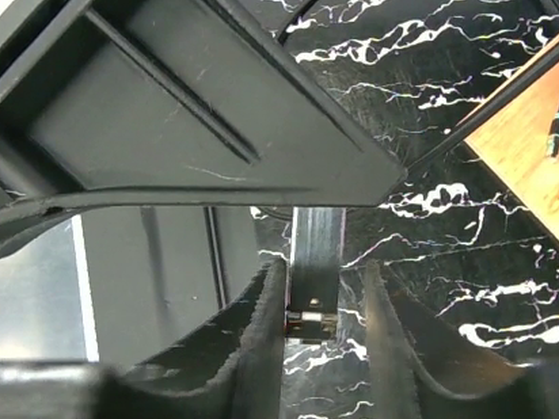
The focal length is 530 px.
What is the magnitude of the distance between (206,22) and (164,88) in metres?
0.019

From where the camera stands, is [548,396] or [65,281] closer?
[548,396]

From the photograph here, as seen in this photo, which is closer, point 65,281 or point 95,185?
point 95,185

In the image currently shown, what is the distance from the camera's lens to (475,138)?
0.476 meters

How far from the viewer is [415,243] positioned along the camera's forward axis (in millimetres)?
486

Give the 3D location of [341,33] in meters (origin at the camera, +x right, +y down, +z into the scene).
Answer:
(0.061, -0.173, 0.515)

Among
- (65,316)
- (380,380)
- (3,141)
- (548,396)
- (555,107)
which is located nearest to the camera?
(548,396)

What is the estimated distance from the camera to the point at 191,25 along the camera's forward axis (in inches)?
4.98

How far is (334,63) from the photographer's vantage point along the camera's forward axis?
513mm

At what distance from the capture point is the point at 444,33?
502 millimetres

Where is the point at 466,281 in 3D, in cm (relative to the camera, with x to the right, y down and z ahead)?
(17.2, 6.6, 47.7)

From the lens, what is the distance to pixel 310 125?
129 mm

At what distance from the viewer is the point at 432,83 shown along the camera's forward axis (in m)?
0.499

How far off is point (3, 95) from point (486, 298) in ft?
1.468

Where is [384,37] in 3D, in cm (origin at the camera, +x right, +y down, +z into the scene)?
(10.3, -16.9, 50.9)

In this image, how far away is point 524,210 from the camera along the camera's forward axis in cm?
47.5

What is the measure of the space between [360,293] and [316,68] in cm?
22.0

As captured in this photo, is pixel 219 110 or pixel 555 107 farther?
pixel 555 107

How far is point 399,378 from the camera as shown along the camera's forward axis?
0.072 meters

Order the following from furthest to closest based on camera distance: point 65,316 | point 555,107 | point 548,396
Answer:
1. point 65,316
2. point 555,107
3. point 548,396

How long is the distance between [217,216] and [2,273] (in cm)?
21.6

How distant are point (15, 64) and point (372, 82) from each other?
0.428 metres

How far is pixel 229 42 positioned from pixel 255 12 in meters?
0.431
